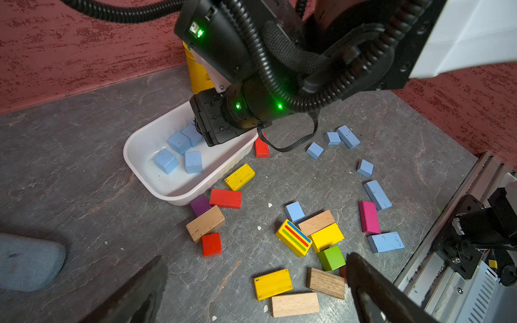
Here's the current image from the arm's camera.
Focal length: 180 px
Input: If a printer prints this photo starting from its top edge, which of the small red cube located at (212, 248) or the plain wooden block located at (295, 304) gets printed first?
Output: the small red cube
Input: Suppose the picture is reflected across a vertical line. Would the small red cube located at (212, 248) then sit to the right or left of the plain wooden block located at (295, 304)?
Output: right
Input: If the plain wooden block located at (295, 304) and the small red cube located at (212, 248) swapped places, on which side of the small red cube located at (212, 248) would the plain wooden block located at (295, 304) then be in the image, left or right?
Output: left
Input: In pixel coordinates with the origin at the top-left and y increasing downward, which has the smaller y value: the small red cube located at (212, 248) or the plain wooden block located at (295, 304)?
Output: the small red cube
